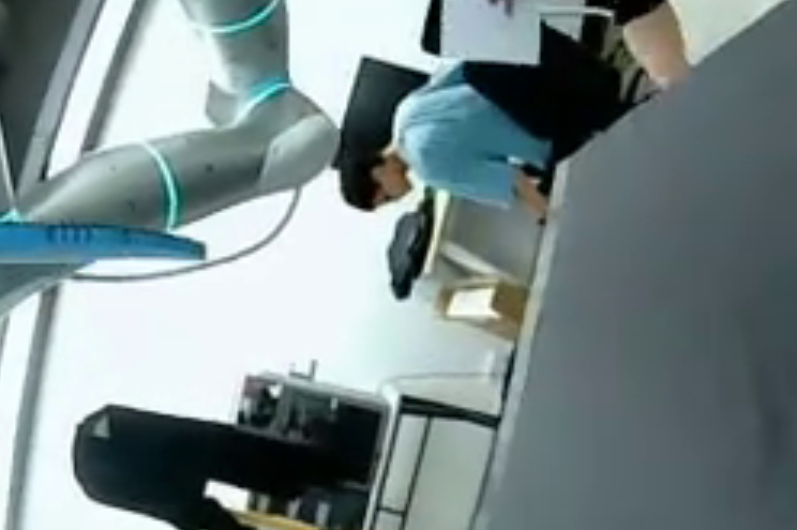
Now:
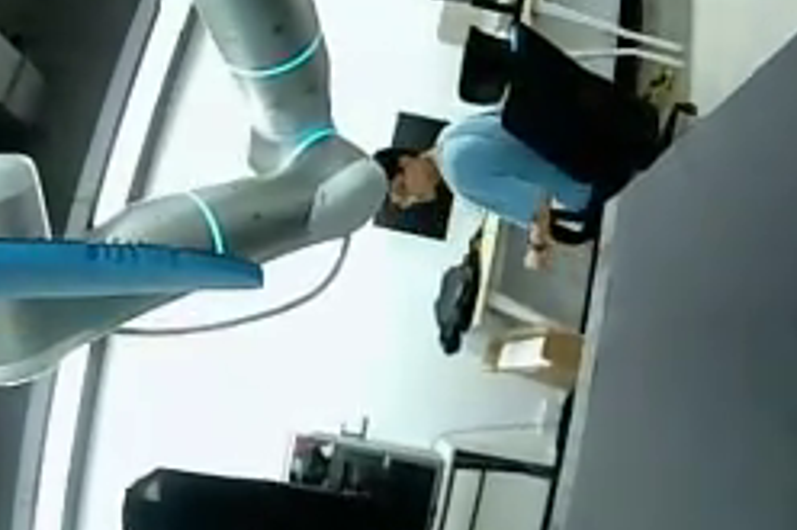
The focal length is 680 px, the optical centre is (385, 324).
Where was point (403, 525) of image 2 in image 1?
[347, 467]
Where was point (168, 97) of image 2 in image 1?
[130, 37]
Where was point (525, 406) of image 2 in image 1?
[472, 355]
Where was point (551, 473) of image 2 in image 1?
[493, 424]
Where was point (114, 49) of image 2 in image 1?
out of view
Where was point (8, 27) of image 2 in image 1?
out of view
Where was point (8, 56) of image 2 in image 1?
out of view
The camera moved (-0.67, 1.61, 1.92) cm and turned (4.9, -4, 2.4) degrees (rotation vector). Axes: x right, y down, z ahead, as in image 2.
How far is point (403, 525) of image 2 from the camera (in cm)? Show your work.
Match in image 1: (347, 467)
Lens distortion: small
With the camera's turn undone = (347, 467) rotated by (-4.9, 4, -2.4) degrees = (402, 529)
Shift in y = 529 - 525 = 4 px, too small to triangulate
Depth ≈ 277.7 cm
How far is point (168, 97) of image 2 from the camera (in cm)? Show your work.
Match in image 1: (130, 37)
Lens distortion: too large to triangulate
Depth ≈ 342.3 cm
